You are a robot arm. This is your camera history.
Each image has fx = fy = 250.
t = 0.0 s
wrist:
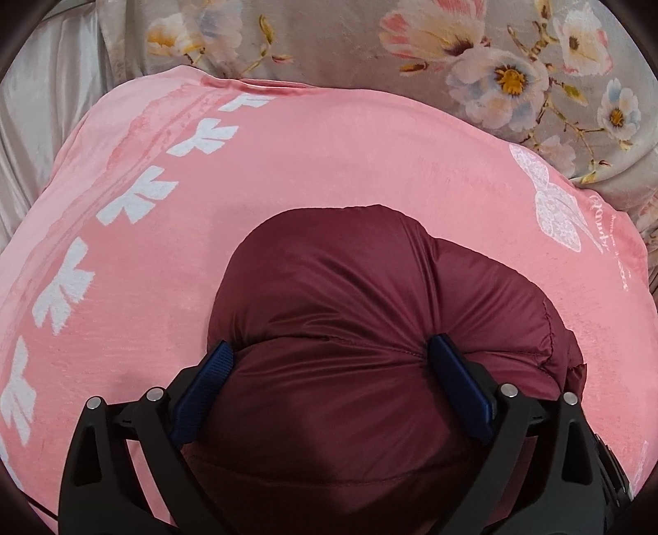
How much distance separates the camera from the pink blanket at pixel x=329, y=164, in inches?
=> ~11.7 inches
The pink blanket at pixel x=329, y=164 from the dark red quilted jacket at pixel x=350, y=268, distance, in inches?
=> ~9.2 inches
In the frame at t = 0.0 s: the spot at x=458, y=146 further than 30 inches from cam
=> no
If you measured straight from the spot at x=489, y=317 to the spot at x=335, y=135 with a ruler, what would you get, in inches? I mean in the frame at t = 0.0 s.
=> ~12.3 inches
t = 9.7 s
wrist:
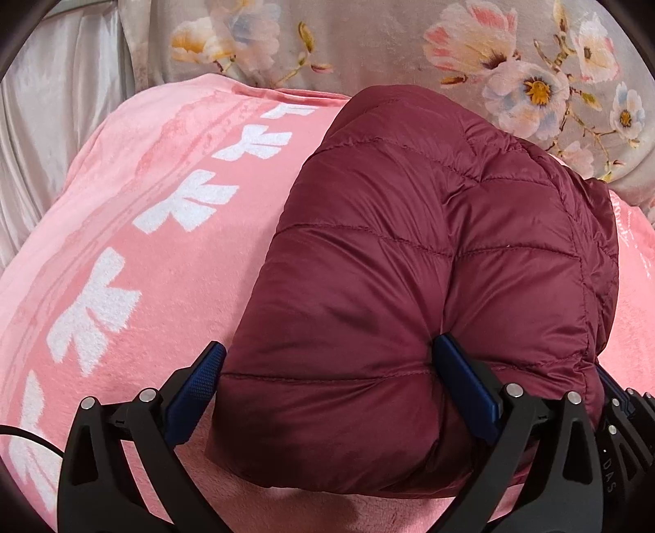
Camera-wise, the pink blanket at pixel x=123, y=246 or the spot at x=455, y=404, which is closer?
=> the spot at x=455, y=404
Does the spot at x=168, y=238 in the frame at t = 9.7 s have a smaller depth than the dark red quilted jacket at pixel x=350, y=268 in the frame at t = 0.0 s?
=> no
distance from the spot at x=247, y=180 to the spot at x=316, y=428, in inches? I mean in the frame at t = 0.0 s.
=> ~10.5 inches
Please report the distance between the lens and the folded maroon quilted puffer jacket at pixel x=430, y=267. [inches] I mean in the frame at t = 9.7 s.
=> ~4.2 inches
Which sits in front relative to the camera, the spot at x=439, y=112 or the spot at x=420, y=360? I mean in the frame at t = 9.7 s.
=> the spot at x=420, y=360
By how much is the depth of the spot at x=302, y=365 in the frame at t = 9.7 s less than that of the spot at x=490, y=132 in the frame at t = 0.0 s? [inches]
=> 12.9 inches
